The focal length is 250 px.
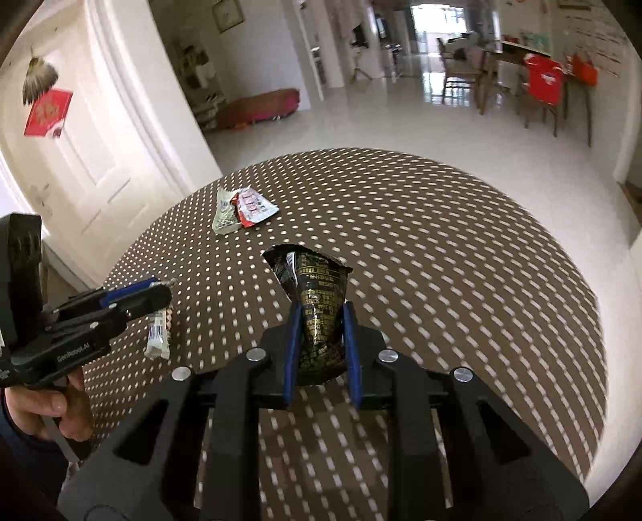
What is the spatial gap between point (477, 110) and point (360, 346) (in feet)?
9.99

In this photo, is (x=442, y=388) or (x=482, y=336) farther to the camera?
(x=482, y=336)

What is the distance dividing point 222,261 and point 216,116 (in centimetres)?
378.5

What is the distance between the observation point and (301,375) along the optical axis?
3.98 inches

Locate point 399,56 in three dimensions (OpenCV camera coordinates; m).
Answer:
(1.583, -3.874, 3.704)

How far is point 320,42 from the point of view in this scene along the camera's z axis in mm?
3013

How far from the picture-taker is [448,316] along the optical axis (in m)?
0.16

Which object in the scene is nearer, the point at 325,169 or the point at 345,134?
the point at 325,169

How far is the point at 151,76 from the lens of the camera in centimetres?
102.1

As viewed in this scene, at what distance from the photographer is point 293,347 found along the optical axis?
0.09 metres

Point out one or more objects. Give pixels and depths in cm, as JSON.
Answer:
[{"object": "red-and-white wrapper", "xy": [257, 206], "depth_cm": 27.6}, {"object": "pale greenish wrapper", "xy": [225, 213], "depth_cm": 28.1}]

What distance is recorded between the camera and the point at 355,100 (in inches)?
109.70

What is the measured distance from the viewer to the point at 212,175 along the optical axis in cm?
175.9

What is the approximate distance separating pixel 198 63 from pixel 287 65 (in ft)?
5.31

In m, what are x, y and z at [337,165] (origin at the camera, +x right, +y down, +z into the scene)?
(0.022, -0.111, 0.318)

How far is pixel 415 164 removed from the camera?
28.0 cm

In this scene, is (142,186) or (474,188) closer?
(474,188)

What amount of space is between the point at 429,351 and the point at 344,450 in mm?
85
